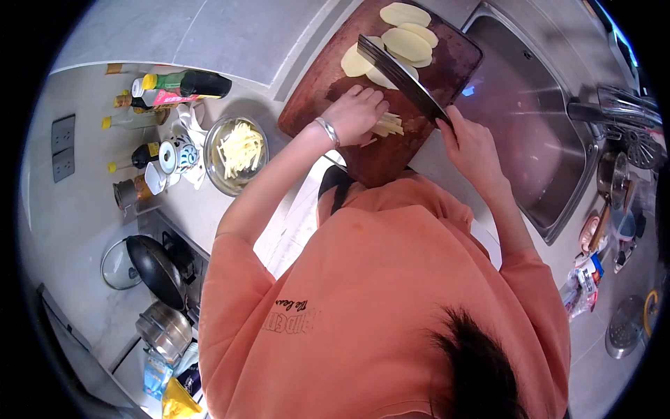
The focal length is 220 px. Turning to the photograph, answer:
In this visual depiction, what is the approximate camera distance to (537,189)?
509 millimetres

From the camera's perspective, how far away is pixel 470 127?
0.223m

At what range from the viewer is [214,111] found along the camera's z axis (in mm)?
419

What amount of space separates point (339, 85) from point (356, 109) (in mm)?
107

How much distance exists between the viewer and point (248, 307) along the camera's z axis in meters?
0.214

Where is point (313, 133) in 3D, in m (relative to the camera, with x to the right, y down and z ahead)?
(-0.045, -0.111, 0.277)

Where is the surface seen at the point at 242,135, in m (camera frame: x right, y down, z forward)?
(-0.231, -0.176, 0.419)

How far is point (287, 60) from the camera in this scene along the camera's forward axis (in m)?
0.320

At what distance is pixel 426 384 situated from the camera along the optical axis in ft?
0.388

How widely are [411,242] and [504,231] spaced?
0.157 m

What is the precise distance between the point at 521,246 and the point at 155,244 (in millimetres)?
923

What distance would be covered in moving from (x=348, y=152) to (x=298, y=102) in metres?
0.141

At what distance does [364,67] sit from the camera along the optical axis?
0.327 m

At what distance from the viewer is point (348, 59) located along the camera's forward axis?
324mm

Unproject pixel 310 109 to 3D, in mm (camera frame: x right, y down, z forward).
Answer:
(-67, -203, 376)

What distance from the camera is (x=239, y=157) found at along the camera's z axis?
1.452 feet

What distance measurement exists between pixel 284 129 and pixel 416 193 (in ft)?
0.939
